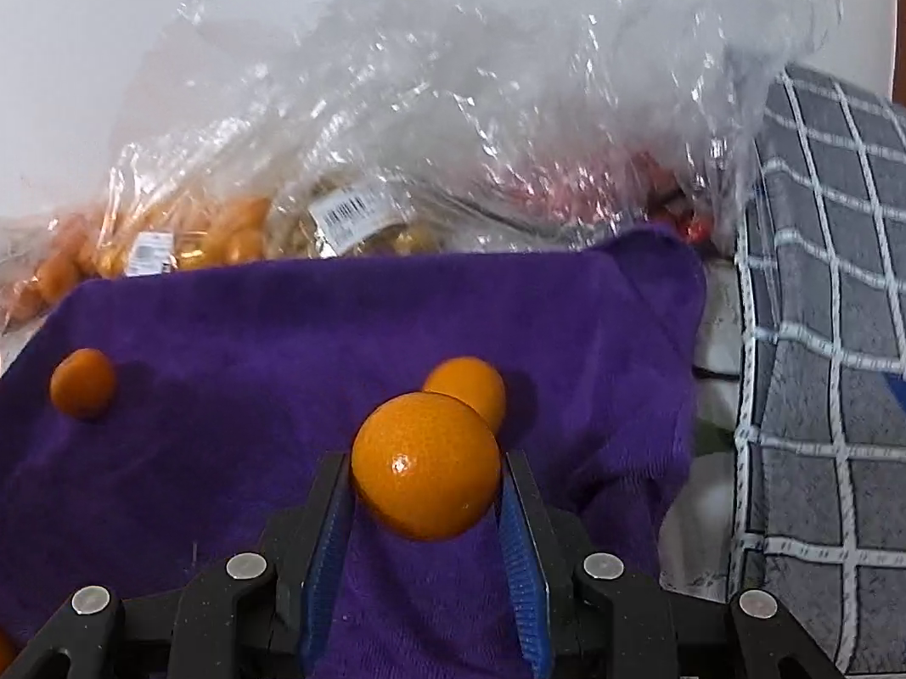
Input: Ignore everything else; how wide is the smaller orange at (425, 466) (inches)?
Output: Probably around 1.3 in.
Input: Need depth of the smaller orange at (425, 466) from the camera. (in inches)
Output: The smaller orange at (425, 466) sits about 4.1 in away.
